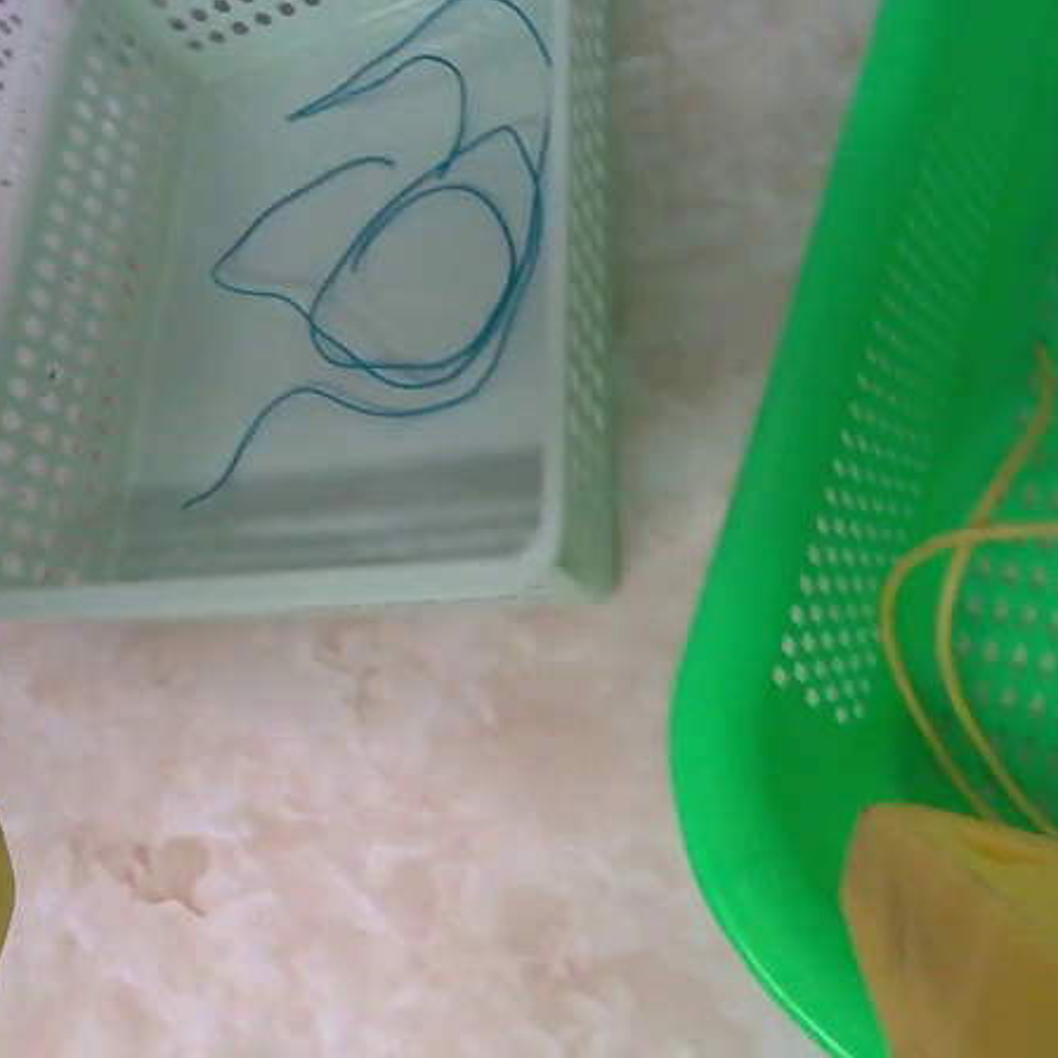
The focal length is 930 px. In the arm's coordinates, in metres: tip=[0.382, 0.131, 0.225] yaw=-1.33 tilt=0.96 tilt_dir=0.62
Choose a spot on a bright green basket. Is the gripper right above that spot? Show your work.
Bright green basket: at (801, 704)
Going straight down, the gripper lands at: (692, 877)
Offset right in the image ≈ 0.023 m
Offset up in the image ≈ 0.038 m
Image right, in the arm's axes = (cos(yaw), sin(yaw)) = (cos(-1.33), sin(-1.33)) = (0.238, -0.971)
Image up, in the arm's axes = (-sin(yaw), cos(yaw)) = (0.971, 0.238)
Move = offset right × image right + offset up × image up = 0.023 × (0.238, -0.971) + 0.038 × (0.971, 0.238) = (0.042, -0.013) m
New position = tip + move = (0.382, 0.131) + (0.042, -0.013) = (0.424, 0.118) m
Length of the move = √(0.042² + (-0.013)²) = 0.044 m
Lined up (within 0.02 m)? 0.044 ≥ 0.02, so no
